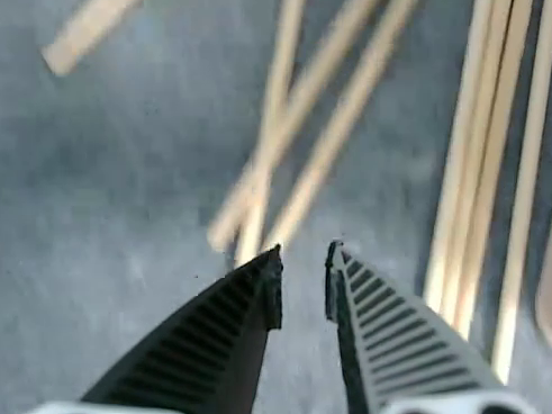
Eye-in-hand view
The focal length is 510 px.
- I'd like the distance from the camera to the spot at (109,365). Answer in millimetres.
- 198 millimetres from the camera.
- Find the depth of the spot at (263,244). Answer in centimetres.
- Depth: 18.4 centimetres.
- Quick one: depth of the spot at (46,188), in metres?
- Close to 0.196 metres.
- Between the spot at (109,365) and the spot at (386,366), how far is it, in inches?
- It's about 5.5 inches.
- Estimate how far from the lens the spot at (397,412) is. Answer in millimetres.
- Its depth is about 76 millimetres.
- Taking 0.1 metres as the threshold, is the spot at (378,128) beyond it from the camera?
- Yes.
